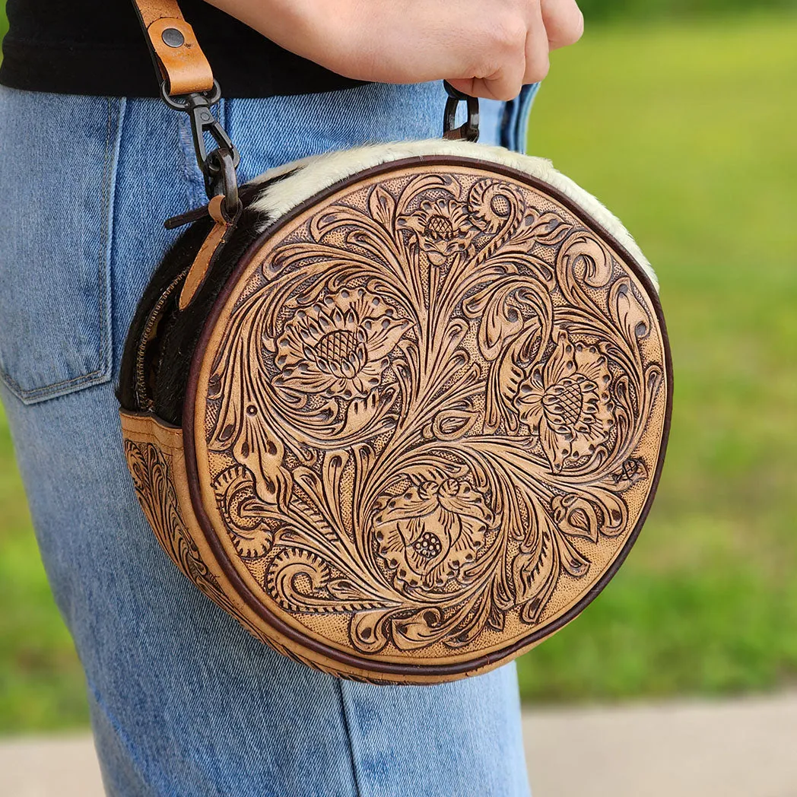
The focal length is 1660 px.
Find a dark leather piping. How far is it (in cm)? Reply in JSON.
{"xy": [195, 474], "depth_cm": 65.4}
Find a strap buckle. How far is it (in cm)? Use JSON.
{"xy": [224, 147], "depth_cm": 66.8}
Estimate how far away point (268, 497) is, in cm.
66.3
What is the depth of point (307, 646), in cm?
67.5
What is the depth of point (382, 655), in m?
0.685
